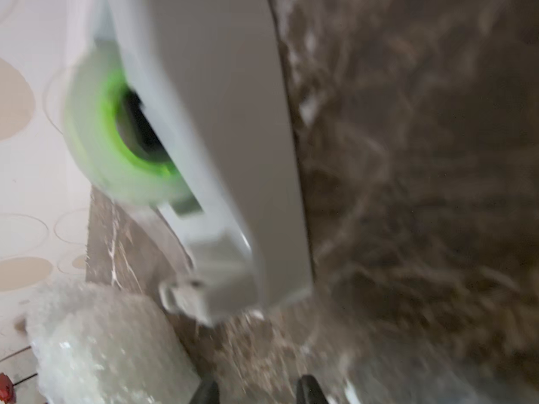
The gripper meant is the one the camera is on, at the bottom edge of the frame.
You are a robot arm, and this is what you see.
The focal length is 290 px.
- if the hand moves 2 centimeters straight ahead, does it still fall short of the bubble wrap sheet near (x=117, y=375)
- Yep.
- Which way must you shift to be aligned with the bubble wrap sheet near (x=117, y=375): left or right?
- I'm going with left.
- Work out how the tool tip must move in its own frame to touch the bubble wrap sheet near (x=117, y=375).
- Shift 8.1 centimeters to the left, 5.5 centimeters down and 4.8 centimeters forward.
